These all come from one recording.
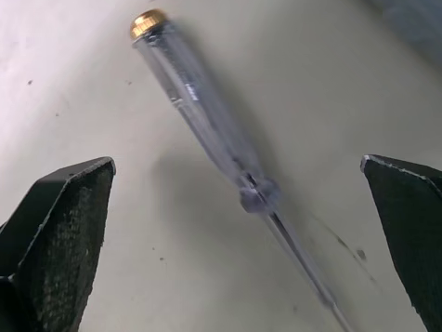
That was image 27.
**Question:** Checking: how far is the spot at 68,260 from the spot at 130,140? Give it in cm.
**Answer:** around 5.4 cm

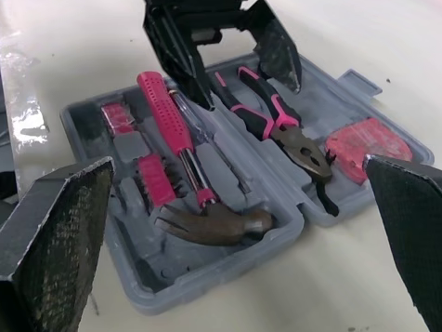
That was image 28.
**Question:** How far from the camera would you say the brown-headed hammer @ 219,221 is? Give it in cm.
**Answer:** around 23.0 cm

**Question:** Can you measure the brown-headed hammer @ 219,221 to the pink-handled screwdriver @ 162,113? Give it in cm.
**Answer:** around 11.2 cm

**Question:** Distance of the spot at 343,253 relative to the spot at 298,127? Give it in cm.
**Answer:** around 10.7 cm

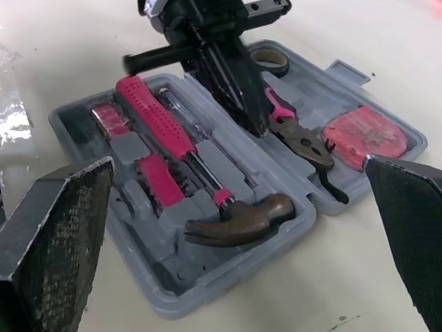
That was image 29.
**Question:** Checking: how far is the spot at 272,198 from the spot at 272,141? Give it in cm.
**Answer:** around 5.6 cm

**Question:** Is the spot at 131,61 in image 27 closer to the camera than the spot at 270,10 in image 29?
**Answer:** yes

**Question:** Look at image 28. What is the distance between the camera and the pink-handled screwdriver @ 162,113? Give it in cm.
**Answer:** around 29.6 cm

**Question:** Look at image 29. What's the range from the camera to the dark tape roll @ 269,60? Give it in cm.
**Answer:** around 36.0 cm

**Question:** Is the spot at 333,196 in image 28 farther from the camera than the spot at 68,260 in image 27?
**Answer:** yes

